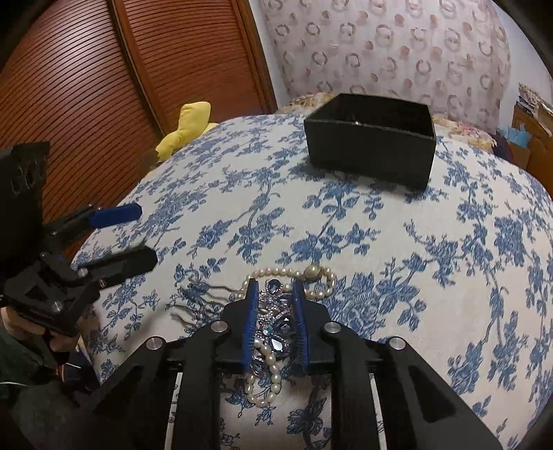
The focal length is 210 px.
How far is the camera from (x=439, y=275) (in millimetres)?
116

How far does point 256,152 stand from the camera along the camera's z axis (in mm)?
284

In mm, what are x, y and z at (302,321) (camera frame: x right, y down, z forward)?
(11, 37, 86)

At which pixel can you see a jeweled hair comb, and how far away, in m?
[273,322], 0.123 m

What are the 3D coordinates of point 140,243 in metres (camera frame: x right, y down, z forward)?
(-0.158, 0.011, 0.215)

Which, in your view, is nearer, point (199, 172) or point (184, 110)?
point (199, 172)

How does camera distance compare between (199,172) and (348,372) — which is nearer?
(348,372)

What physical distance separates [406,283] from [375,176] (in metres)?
0.116

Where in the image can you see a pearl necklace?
(311, 272)

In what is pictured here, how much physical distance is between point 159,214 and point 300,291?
0.710 feet

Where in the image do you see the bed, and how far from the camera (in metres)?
(432,263), 0.124 metres

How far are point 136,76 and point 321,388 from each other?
100.3 centimetres

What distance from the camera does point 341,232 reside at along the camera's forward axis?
0.162 m

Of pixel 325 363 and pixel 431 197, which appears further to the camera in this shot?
pixel 431 197

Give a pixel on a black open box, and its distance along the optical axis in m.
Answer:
(372, 148), 0.171 m

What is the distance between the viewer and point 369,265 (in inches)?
5.43

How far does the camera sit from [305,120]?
18.7 centimetres

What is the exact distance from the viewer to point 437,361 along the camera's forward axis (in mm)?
81

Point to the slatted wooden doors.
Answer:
[104,86]

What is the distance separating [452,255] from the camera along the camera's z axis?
0.121m

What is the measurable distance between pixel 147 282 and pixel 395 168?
0.846 ft

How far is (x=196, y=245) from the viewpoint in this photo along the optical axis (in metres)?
0.189
